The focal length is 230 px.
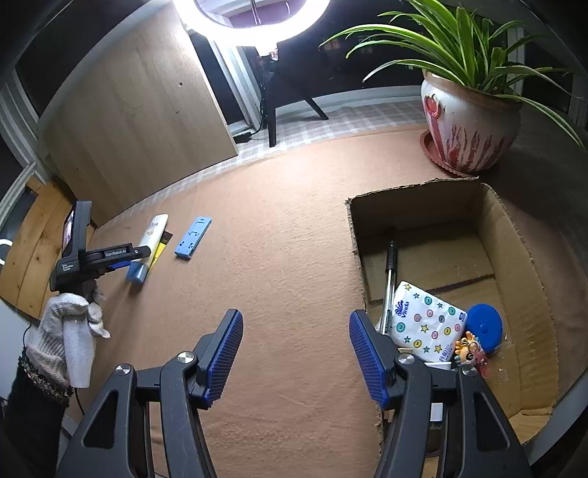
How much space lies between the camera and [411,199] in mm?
210

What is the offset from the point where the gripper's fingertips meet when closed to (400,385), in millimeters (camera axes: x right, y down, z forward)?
(36, 10, -66)

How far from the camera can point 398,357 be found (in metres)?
0.073

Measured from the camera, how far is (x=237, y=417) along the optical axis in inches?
7.39

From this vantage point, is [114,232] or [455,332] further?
[114,232]

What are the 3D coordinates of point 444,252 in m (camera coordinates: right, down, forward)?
(0.166, -0.003, 0.212)

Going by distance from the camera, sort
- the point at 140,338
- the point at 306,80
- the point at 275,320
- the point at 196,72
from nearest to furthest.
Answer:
1. the point at 275,320
2. the point at 140,338
3. the point at 196,72
4. the point at 306,80

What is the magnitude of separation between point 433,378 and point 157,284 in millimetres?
375

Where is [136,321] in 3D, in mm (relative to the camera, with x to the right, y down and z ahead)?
(-256, 109, 291)

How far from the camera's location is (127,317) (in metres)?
0.302

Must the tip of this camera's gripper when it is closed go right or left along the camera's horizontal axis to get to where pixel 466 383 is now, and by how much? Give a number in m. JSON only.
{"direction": "right", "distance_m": 0.061}

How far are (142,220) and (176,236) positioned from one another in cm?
17.1

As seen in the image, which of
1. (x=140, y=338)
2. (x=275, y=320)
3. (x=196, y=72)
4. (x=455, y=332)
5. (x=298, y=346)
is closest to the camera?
(x=455, y=332)

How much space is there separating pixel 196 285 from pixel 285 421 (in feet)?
0.689

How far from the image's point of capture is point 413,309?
0.560 ft

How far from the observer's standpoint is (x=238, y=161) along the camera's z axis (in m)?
0.439

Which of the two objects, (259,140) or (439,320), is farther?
(259,140)

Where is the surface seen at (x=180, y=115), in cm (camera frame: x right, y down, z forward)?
(-24.0, -29.4, 36.8)

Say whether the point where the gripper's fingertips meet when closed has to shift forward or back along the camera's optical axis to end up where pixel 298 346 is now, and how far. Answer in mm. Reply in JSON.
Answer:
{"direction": "forward", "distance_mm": 86}

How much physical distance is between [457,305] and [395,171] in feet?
0.704

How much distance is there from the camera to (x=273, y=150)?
423mm

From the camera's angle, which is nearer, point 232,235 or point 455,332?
point 455,332

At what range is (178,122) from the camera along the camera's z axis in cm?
37.8

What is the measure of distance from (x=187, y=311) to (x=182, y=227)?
0.169 metres

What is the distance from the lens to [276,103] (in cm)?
48.6

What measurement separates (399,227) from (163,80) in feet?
1.681

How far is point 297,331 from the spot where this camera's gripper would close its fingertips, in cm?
10.5
